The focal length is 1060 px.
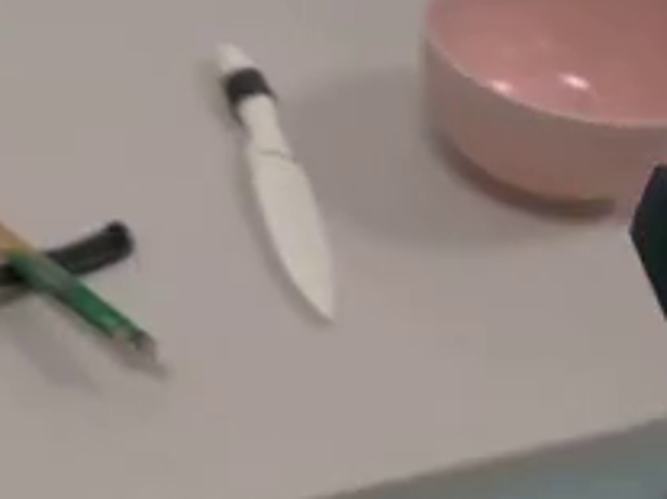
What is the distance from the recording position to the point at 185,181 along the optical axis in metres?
0.492

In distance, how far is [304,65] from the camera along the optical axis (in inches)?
22.98

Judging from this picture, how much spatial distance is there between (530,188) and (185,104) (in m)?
0.178

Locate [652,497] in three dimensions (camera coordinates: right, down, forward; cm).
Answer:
(14.7, 11.7, 52.2)

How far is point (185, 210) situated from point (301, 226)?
0.054 meters

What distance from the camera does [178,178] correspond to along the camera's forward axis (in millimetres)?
493

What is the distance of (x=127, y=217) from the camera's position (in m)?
0.466

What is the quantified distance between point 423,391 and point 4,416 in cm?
15.8

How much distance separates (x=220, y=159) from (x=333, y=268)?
9.2cm

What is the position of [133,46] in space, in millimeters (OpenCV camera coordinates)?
(-114, -114, 580)

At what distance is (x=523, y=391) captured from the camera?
41.7cm

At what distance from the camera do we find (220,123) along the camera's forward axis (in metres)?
0.531

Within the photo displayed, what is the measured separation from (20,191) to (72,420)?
13.9 cm

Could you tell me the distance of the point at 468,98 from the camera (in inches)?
18.62

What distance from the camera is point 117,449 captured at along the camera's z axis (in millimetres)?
369

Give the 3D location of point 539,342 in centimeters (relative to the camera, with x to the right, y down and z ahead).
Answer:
(8.0, 3.8, 43.8)

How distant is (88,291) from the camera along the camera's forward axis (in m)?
0.394
